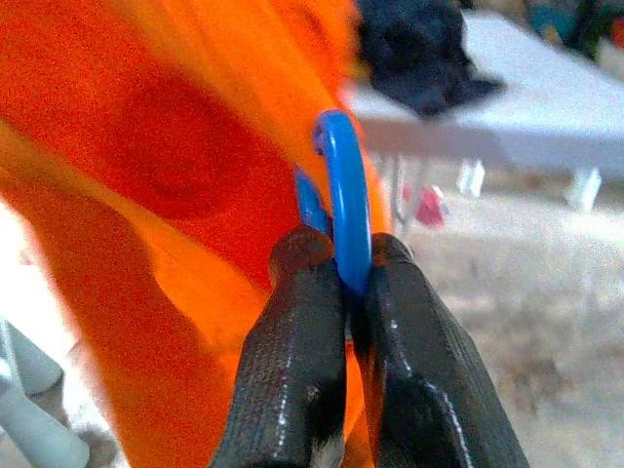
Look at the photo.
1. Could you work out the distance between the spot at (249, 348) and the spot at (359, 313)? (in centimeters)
It's about 2.3 cm.
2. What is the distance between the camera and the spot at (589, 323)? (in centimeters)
It's roughly 106.8 cm from the lens.
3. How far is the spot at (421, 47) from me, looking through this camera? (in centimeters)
That's 39.9 cm.
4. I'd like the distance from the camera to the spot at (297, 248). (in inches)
Depth: 3.3 in.
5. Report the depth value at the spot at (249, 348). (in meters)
The depth is 0.062 m.
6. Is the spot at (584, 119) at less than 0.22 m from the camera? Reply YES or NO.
NO.
